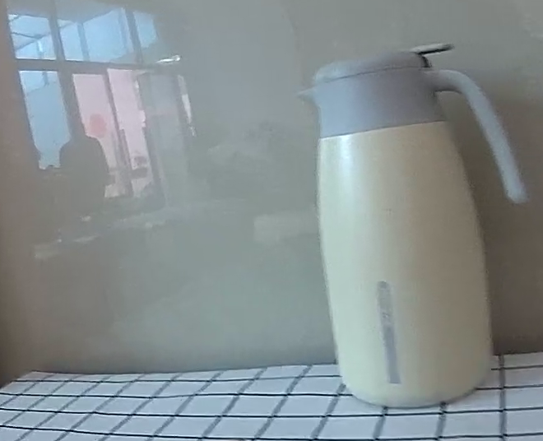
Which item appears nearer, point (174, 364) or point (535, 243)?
point (535, 243)

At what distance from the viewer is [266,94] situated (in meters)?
0.594

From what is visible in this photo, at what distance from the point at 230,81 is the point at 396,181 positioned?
0.233 m

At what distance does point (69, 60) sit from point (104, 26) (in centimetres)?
6.0

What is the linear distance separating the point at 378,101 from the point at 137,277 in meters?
0.355

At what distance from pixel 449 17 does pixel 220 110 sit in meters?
0.244

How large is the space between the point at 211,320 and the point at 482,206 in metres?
0.305

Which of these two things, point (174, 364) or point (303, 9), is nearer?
point (303, 9)

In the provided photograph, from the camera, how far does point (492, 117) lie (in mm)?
435

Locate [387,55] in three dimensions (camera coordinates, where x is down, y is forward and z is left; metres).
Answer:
(-0.126, 0.447, -0.088)

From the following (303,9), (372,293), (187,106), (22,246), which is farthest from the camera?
(22,246)

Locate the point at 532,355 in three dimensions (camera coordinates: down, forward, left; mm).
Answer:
(114, 515, -241)

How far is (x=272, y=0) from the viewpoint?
22.75 inches

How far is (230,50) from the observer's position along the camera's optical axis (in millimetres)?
599

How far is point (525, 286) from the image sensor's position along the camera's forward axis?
1.745 ft

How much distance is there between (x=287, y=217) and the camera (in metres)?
0.604

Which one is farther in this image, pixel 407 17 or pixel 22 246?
pixel 22 246

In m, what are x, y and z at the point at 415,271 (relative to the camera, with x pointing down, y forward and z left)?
(0.036, 0.444, -0.106)

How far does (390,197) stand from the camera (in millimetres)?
446

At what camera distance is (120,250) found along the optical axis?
67.3 cm

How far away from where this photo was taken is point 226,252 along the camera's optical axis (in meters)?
0.630

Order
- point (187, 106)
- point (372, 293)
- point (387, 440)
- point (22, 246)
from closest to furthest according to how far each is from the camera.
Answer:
point (387, 440) < point (372, 293) < point (187, 106) < point (22, 246)

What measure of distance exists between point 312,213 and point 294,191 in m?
0.027
